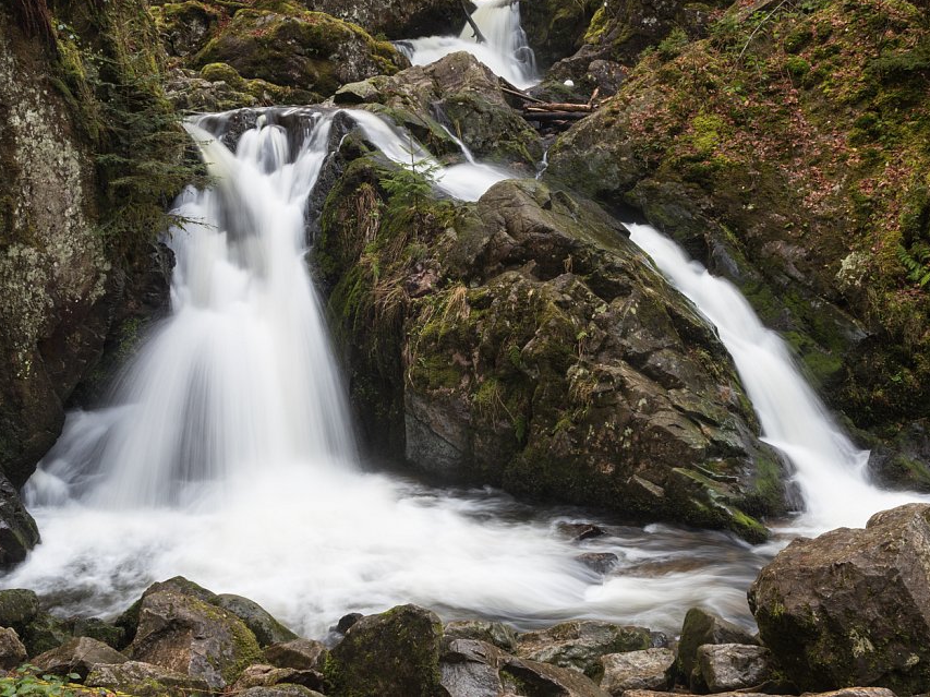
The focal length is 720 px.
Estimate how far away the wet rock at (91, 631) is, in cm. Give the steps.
Edge pixels: (65, 622), (124, 640)
True span ~ 38.6 cm
Span in pixels = sqrt((124 - 65)**2 + (640 - 622)**2) = 62 px
Distance from the camera = focal length * true span / span in pixels = 720 * 38.6 / 62 = 448.3 cm
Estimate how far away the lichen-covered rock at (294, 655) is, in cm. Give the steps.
Edge pixels: (263, 652), (325, 652)
True span ~ 33.8 cm
Span in pixels = 325 - 263 = 62 px
Distance from the camera = focal length * true span / span in pixels = 720 * 33.8 / 62 = 392.5 cm
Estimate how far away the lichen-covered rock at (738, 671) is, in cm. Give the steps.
Edge pixels: (696, 669), (769, 665)
True span ~ 35.2 cm
Span in pixels = sqrt((769 - 696)**2 + (669 - 665)**2) = 73 px
Distance from the camera = focal length * true span / span in pixels = 720 * 35.2 / 73 = 347.2 cm
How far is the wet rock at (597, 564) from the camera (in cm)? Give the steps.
Edge pixels: (576, 558), (619, 558)
True span ~ 34.7 cm
Span in pixels = 619 - 576 = 43 px
Distance from the camera = focal length * true span / span in pixels = 720 * 34.7 / 43 = 581.0 cm
